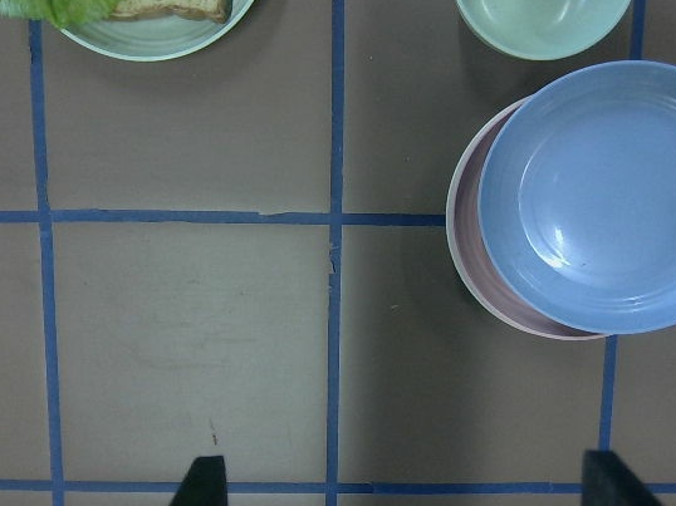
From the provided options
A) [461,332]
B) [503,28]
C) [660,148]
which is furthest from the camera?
[461,332]

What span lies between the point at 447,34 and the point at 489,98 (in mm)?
62

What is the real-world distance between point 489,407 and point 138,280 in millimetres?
323

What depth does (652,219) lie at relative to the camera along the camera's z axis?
0.433 metres

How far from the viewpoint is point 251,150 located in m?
0.485

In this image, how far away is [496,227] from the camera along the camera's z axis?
0.435 m

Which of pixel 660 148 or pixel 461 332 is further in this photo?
pixel 461 332

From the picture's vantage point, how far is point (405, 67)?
1.561ft

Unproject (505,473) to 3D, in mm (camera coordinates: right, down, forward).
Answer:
(151, 199, 518)

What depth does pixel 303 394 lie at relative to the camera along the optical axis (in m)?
0.511

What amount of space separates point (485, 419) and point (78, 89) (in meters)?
0.444

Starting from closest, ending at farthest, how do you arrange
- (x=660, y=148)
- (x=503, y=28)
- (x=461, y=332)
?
(x=660, y=148) → (x=503, y=28) → (x=461, y=332)

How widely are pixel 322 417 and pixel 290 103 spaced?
27.1 centimetres

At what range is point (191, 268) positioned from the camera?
0.498m

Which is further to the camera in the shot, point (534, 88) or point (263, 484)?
point (263, 484)

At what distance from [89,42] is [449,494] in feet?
1.574

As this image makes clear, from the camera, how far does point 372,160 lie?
1.592 ft

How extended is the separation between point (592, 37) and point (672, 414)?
1.097ft

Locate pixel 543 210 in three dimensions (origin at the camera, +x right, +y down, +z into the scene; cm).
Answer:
(15.6, -3.2, 43.9)

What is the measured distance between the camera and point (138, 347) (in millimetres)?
507

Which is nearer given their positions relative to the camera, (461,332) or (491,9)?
(491,9)

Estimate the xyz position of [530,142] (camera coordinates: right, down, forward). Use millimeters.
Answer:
(142, -82, 427)

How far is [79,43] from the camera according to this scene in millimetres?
476
